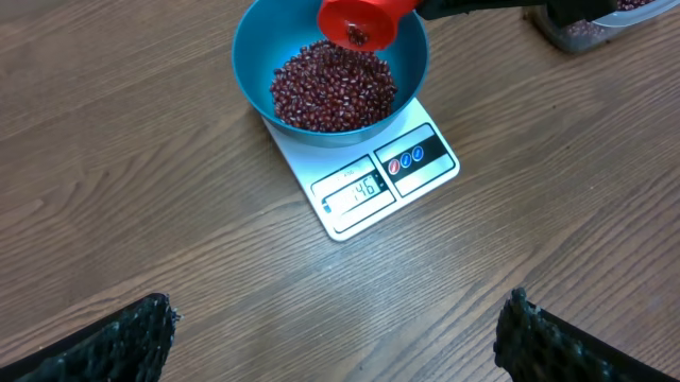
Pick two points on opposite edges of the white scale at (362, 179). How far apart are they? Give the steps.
Actual size: about 15.3 cm
Opposite edges: (299, 184), (426, 112)
Size in pixels = sqrt((426 - 299)^2 + (184 - 112)^2) = 146 px
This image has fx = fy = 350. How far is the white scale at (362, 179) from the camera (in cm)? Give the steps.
Distance = focal length * actual size / size in pixels = 350 * 15.3 / 146 = 36.7 cm
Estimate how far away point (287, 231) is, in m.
0.348
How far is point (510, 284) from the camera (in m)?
0.334
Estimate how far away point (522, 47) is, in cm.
41.8
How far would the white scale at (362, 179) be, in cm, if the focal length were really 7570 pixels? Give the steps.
Distance = focal length * actual size / size in pixels = 7570 * 15.3 / 146 = 793.3 cm
